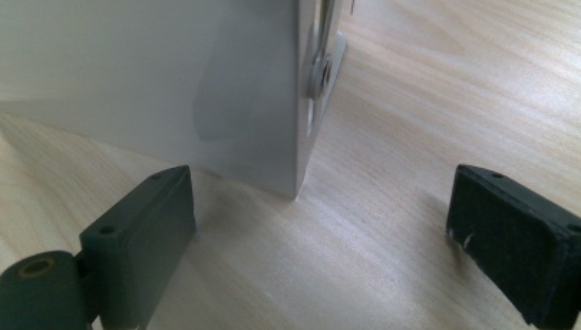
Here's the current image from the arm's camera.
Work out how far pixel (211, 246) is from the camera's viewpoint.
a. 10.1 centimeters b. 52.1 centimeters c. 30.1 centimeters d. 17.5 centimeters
a.
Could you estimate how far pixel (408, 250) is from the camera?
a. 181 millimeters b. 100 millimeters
b.
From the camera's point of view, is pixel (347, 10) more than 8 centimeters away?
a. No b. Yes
b.
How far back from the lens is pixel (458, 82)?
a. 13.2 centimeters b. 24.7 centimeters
a.
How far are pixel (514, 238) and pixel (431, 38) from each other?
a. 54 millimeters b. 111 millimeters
b.
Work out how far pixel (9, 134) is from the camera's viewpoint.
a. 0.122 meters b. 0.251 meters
a.
